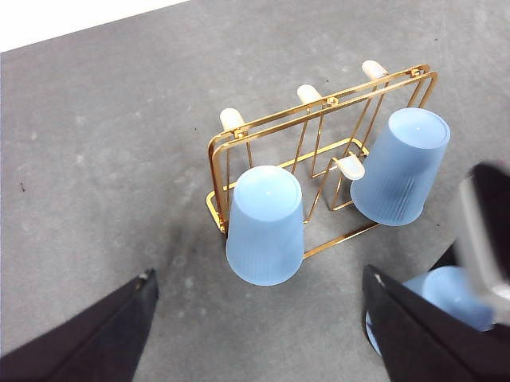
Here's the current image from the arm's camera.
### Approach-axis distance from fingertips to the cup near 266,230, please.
15 cm

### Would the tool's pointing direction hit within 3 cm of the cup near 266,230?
no

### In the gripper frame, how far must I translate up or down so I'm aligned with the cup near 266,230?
6 cm down

